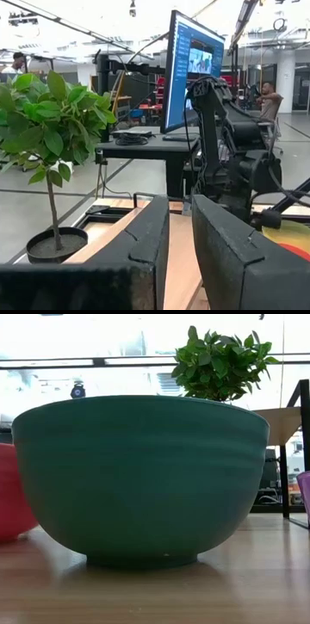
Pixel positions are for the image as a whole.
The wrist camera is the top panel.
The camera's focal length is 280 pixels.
Q1. How far should you strafe to line up with the plant seen at (42, 121) in m? No need to be exact.
A1. I'd say 0.17 meters left.

Q2. Along the gripper's axis, how far is the plant seen at (42, 121) ahead of the jaws in m? No need to be exact.
A2. 0.30 meters more.

